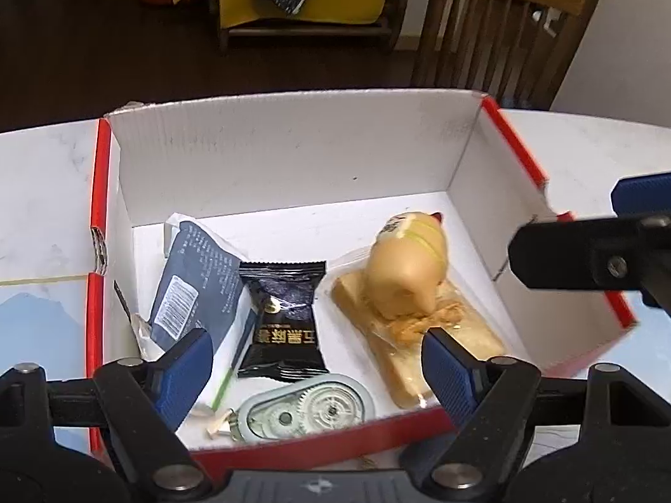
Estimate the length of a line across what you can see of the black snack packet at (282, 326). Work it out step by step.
Real span ≈ 7.6 cm
Endpoints: (282, 262), (283, 382)
Span in the image = √((283 - 282)² + (382 - 262)²) = 120 px
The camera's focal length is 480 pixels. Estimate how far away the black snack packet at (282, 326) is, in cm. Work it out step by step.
Distance = focal length · real span / span in the image = 480 · 7.6 / 120 = 30.4 cm
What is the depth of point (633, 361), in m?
0.321
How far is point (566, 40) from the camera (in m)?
1.007
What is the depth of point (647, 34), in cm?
80.0
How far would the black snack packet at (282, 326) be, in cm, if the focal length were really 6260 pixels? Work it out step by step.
Distance = focal length · real span / span in the image = 6260 · 7.6 / 120 = 396.5 cm
